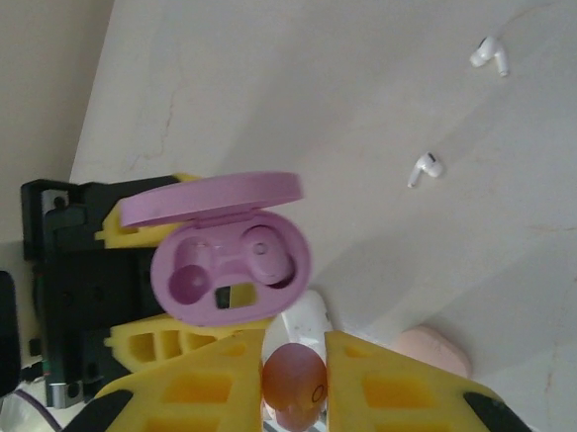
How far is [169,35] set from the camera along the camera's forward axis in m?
0.514

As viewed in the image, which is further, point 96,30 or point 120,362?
point 96,30

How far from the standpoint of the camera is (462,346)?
0.305 metres

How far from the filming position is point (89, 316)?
165 mm

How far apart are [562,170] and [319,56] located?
23.8 centimetres

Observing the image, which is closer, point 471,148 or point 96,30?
point 471,148

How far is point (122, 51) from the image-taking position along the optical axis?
57.1 centimetres

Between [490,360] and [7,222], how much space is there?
70.7cm

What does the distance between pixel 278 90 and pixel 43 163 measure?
1.513 ft

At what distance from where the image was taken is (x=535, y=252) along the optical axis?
28.1 cm

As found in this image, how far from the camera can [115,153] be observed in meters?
0.568

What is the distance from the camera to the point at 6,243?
0.518 ft

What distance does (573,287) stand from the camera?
0.881 feet

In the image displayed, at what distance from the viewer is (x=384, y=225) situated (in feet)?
1.129

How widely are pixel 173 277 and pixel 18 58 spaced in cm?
60.4

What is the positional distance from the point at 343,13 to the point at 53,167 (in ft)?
1.793

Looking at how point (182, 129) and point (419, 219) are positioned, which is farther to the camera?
point (182, 129)

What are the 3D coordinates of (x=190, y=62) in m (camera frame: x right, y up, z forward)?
(-0.124, 0.195, 0.489)

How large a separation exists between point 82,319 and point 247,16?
39.2cm

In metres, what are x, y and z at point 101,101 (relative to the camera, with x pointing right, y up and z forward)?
(-0.288, 0.177, 0.594)

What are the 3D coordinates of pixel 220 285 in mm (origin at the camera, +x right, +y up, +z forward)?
(-25, -25, 142)

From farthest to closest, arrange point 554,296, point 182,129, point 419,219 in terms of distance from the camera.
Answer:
1. point 182,129
2. point 419,219
3. point 554,296

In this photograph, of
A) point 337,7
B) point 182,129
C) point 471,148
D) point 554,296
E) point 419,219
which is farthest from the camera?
point 182,129
